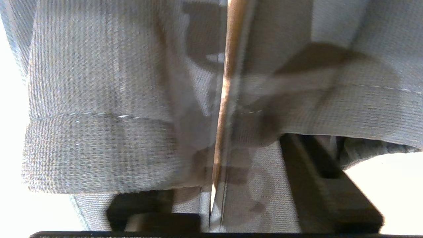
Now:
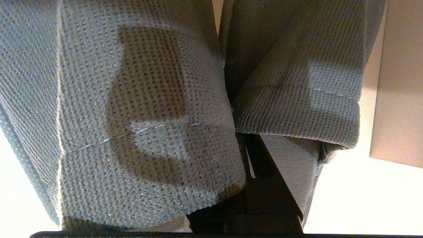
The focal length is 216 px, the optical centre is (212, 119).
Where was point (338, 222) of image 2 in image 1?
out of view
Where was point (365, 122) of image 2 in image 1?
out of view
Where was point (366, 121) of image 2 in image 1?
out of view
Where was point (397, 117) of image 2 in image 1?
out of view
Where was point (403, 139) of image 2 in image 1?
out of view
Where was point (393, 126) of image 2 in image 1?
out of view
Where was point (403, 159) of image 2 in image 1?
out of view
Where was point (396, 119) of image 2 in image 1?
out of view
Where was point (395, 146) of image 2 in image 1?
out of view
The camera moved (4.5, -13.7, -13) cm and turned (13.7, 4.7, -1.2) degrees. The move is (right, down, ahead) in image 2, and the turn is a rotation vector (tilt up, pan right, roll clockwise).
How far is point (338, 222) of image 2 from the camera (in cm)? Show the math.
Match in image 1: out of view, so can't triangulate
Estimated depth: about 30.5 cm
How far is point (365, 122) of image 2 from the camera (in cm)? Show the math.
Match in image 1: out of view, so can't triangulate
Estimated depth: about 23.2 cm
